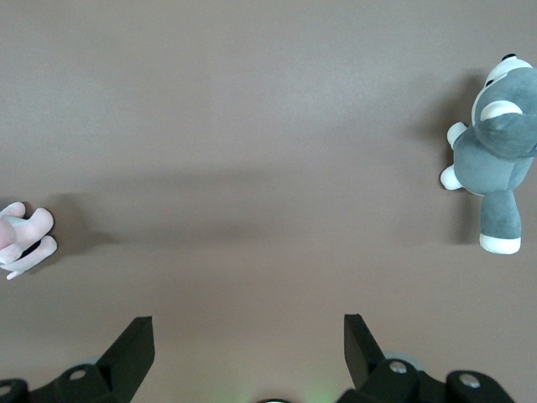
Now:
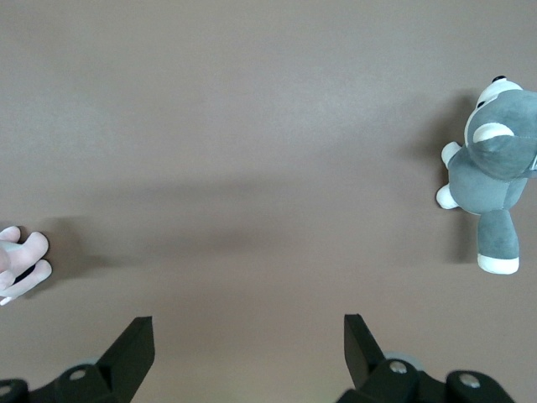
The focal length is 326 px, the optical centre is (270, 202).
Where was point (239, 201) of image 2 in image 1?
[243, 180]
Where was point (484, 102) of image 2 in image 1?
[493, 80]
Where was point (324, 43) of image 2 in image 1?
[332, 19]
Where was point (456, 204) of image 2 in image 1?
[460, 185]
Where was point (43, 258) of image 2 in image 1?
[48, 234]
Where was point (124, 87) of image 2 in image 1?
[128, 62]
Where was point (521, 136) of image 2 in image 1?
[529, 114]
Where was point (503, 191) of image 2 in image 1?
[508, 171]
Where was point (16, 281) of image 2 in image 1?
[23, 255]
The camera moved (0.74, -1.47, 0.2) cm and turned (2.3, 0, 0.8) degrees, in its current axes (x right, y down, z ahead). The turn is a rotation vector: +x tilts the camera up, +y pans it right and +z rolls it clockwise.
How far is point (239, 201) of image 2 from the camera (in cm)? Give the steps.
In image 1: (243, 180)
Lens distortion: small
Without the rotation = (243, 180) rotated by (-2.3, 0, -0.8) degrees = (243, 193)
Shift in y = 193 - 201 = -8 px, too small to triangulate
Estimated depth ≈ 57.6 cm
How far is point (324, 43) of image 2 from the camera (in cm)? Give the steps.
In image 1: (332, 19)
Lens distortion: small
Without the rotation = (332, 19) rotated by (-2.3, 0, -0.8) degrees = (328, 35)
Shift in y = 35 - 43 = -8 px, too small to triangulate
Estimated depth ≈ 52.2 cm
